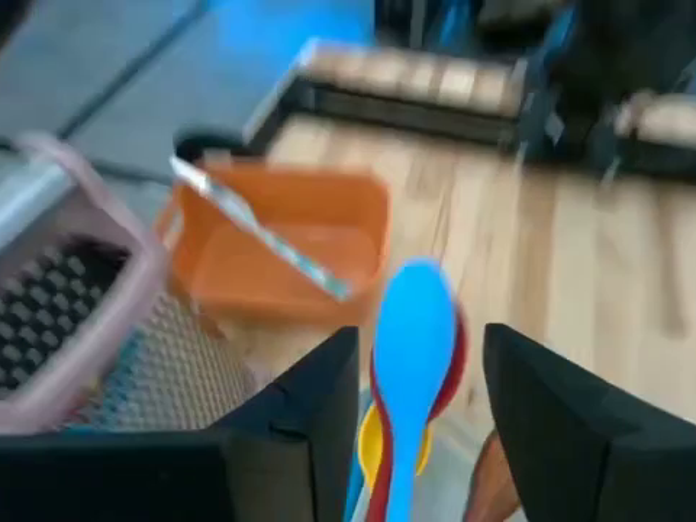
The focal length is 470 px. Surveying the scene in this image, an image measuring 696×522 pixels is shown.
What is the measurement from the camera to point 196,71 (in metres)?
2.320

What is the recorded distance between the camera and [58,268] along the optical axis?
9.86 inches

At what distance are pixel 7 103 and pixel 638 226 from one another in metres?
2.596

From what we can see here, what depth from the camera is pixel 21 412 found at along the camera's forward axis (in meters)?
0.195

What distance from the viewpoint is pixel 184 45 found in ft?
8.127

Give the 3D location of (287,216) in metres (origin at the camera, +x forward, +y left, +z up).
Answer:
(0.508, 0.063, 0.047)

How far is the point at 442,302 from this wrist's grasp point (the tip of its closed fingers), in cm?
16.2

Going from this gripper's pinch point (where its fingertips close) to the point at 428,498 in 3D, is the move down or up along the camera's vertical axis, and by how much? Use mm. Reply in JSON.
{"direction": "down", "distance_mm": 153}

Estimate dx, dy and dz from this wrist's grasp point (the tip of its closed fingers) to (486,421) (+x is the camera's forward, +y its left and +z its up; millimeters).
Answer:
(274, -97, -113)

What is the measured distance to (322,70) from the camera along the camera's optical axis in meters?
0.703

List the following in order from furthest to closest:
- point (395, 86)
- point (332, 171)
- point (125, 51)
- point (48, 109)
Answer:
1. point (125, 51)
2. point (48, 109)
3. point (395, 86)
4. point (332, 171)

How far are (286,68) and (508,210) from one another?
6.682ft

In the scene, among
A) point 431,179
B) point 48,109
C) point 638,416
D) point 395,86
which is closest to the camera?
point 638,416

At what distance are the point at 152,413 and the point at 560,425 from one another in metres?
0.249

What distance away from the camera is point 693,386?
0.388 metres

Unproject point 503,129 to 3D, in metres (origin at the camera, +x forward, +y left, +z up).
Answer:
(0.594, -0.202, 0.170)

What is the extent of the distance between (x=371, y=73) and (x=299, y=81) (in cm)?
11.4

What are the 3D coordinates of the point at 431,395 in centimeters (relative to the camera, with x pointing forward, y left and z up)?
(25.9, -4.7, -7.5)

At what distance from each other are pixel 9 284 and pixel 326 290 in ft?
0.861

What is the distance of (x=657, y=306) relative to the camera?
43.9 cm

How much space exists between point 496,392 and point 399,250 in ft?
1.335

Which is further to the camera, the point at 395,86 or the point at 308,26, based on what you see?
the point at 308,26

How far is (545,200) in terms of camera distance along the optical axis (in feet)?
1.748

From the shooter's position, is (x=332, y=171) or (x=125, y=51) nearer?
(x=332, y=171)

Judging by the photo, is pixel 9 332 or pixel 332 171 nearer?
pixel 9 332

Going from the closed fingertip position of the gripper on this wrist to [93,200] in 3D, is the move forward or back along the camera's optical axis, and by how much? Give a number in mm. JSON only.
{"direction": "forward", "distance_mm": 117}

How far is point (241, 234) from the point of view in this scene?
0.515 metres
